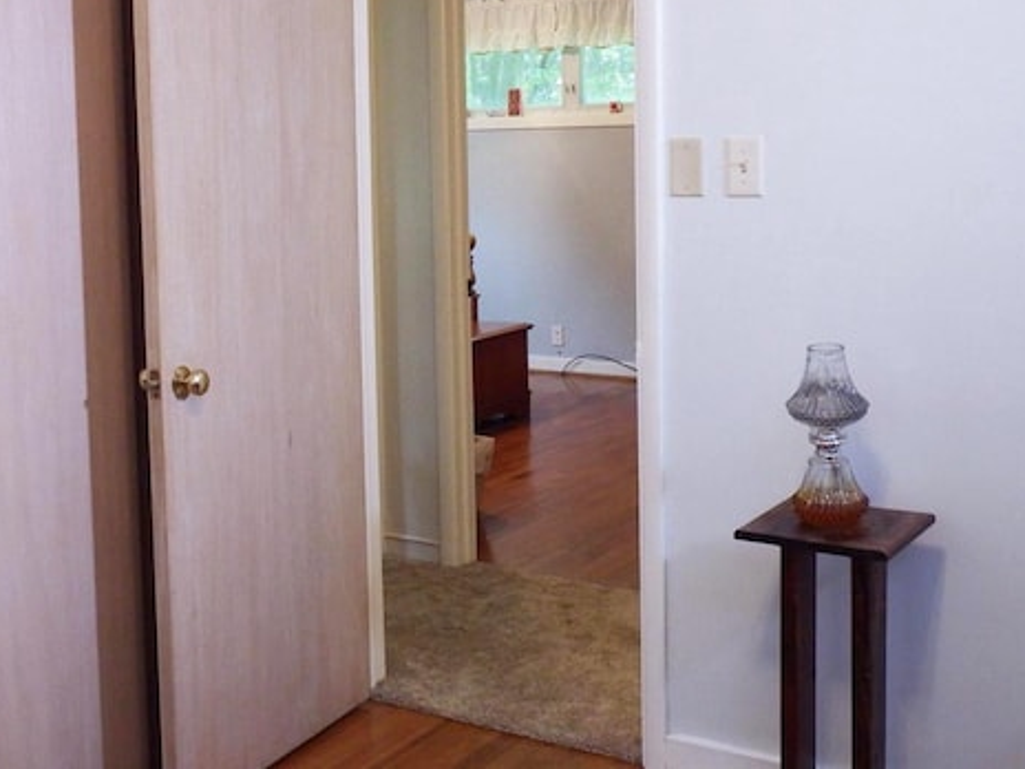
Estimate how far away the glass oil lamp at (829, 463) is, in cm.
238.5
